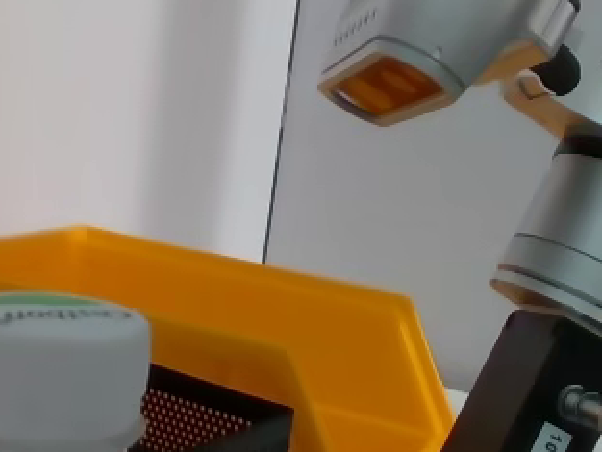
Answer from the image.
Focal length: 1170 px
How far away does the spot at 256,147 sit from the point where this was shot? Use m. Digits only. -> 0.850
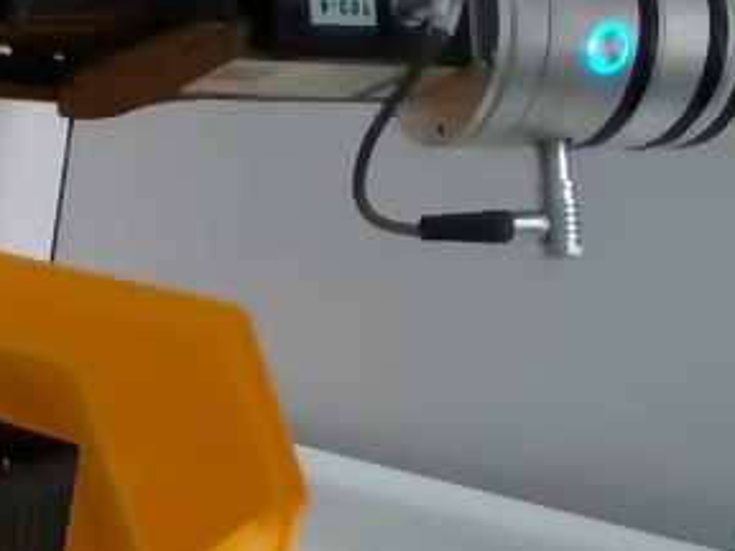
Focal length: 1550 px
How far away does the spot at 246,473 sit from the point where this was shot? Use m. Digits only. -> 0.522
